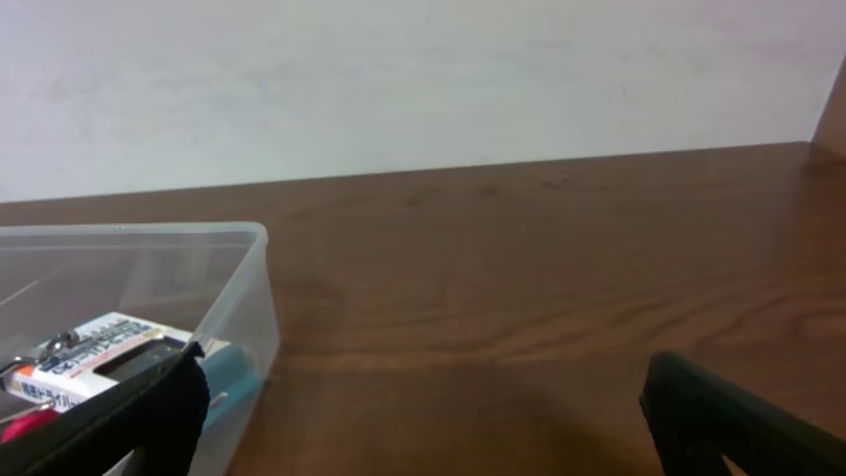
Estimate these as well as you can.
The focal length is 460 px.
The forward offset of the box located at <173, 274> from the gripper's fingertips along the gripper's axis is twenty-two centimetres.
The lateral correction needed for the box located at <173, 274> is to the left.
